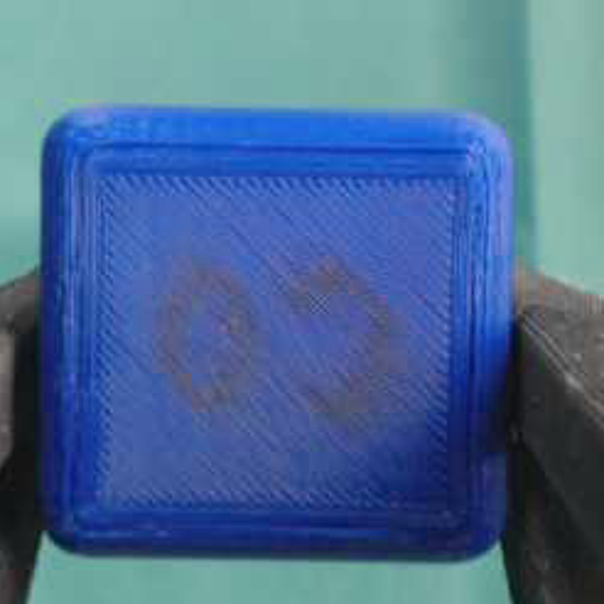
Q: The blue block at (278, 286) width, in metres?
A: Around 0.042 m across.
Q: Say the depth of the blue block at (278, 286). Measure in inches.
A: Somewhere near 5.5 in.
